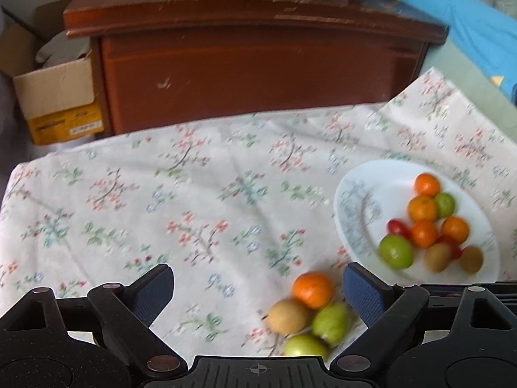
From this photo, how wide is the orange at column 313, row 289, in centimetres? The orange at column 313, row 289: about 3.2 cm.
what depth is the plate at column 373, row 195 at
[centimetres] Roughly 34.1 cm from the viewpoint.
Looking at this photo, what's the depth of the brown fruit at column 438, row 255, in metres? Maybe 0.268 m.
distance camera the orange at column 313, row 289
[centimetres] 23.5 cm from the camera.
